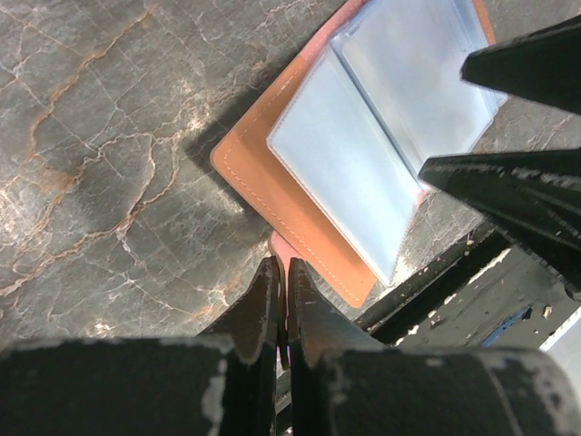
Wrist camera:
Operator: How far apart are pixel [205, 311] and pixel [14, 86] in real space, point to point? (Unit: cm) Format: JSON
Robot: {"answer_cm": 10.9}
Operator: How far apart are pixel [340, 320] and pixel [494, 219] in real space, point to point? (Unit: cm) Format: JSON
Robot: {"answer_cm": 10.0}
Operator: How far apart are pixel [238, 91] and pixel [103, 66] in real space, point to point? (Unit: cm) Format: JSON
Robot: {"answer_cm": 4.9}
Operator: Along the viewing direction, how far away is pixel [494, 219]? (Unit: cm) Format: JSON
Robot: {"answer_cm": 15.6}
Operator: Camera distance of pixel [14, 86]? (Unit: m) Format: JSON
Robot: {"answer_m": 0.124}
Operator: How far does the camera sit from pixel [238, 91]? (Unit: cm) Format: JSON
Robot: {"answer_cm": 15.7}
